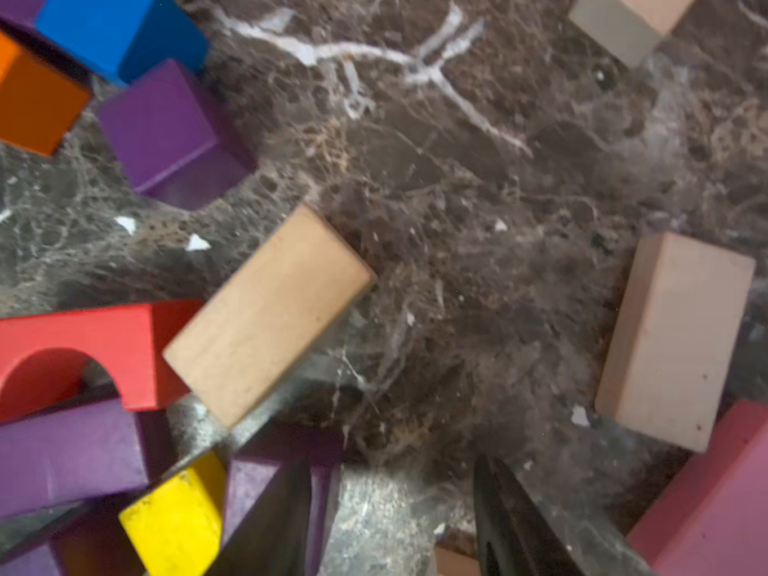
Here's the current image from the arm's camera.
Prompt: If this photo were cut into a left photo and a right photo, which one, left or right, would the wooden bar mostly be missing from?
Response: left

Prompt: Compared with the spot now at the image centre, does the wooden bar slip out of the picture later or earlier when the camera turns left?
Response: earlier

